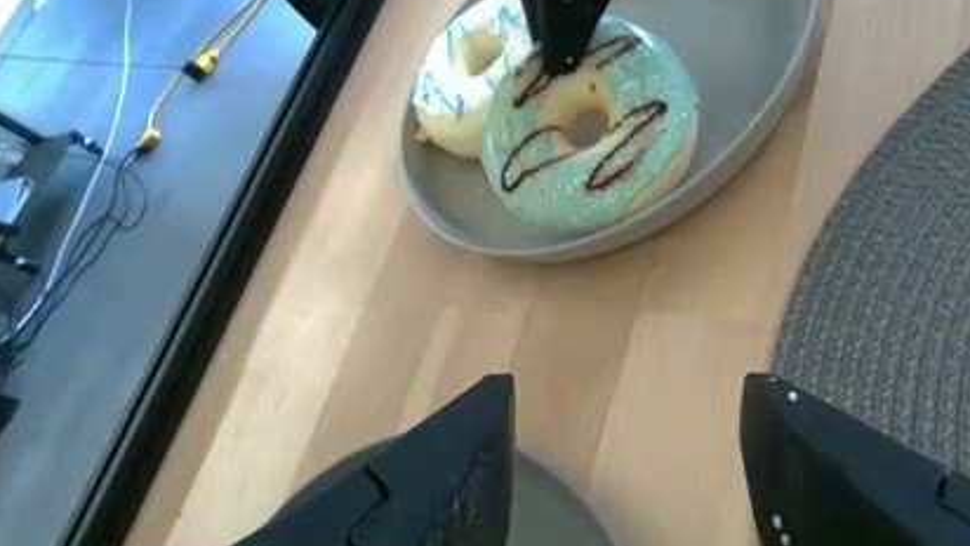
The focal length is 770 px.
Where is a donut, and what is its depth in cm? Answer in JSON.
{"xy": [592, 130], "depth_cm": 28.5}
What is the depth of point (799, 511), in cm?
8.7
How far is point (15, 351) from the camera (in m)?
2.551
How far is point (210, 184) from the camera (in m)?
2.427
